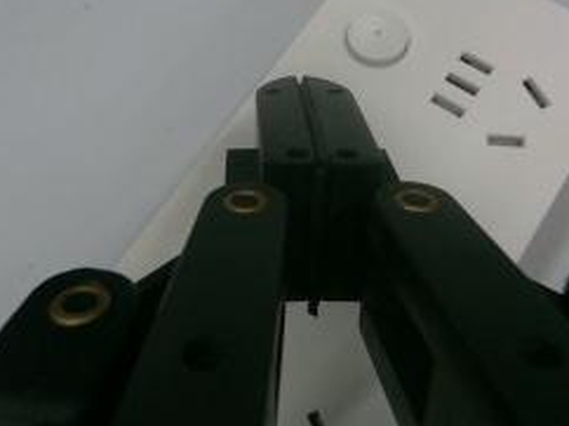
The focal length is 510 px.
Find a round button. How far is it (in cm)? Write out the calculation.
Pixel: (375, 31)
Edges: (346, 38), (407, 38)
Size in the image = 407 - 346 = 61 px
True size: about 1.4 cm
Depth = focal length * true size / size in the image = 510 * 1.4 / 61 = 11.7 cm
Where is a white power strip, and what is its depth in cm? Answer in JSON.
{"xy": [476, 69], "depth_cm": 11.8}
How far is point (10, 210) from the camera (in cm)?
15.2
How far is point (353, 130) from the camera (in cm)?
8.9
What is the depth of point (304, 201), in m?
0.08
